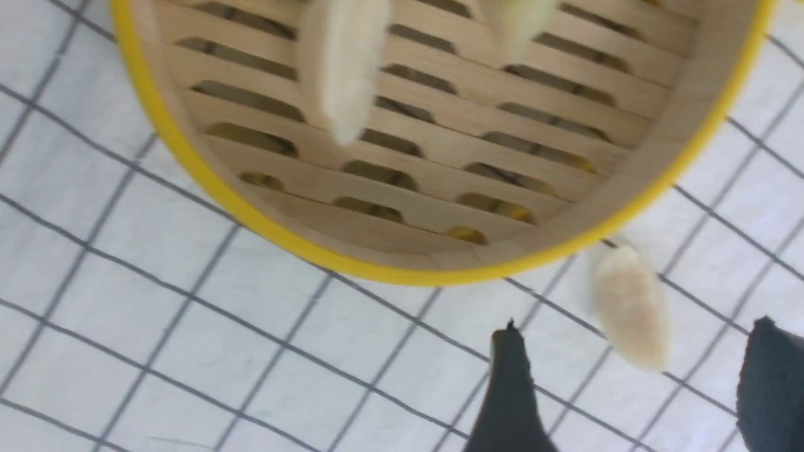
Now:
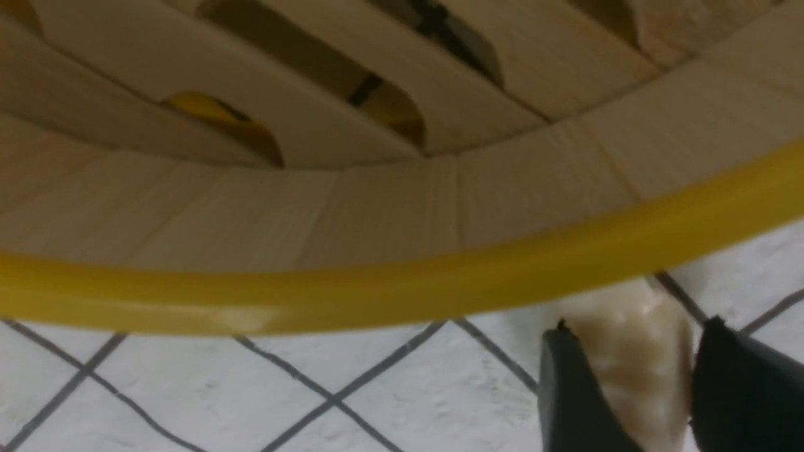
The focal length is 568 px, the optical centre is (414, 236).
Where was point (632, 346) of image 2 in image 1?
[630, 281]
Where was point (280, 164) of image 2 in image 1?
[486, 243]
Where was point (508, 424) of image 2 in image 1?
[588, 353]
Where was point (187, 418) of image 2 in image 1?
[432, 402]
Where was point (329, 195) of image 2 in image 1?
[520, 243]
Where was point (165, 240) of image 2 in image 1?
[493, 261]
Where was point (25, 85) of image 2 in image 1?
[397, 240]
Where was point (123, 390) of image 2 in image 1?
[398, 395]
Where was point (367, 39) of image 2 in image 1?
[509, 192]
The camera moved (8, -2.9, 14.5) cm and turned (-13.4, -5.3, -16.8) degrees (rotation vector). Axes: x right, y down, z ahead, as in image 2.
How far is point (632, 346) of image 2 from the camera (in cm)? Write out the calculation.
In image 1: (630, 281)
Lens distortion: small
Without the rotation = (630, 281) rotated by (13.4, 5.3, 16.8) degrees = (687, 219)
Parallax in y = 219 - 346 = -127 px
Pixels from centre = 219 - 236 = -17 px
Depth = (focal length · move down - pixels from centre · move ahead) / parallax = (568 · (-2.9) - (-17) · 14.5) / (-127) = (-1647.2 - (-246.5)) / (-127) = -1400.7 / (-127) = 11.0 cm
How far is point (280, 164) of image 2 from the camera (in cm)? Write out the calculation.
In image 1: (486, 243)
Lens distortion: small
Without the rotation = (486, 243) rotated by (13.4, 5.3, 16.8) degrees = (556, 138)
Parallax in x = 556 - 280 = 276 px
Pixels from centre = 556 - 414 = 142 px
Depth = (focal length · move right - pixels from centre · move ahead) / parallax = (568 · 8 - 142 · 14.5) / 276 = (4544 - 2059) / 276 = 2485 / 276 = 9.0 cm
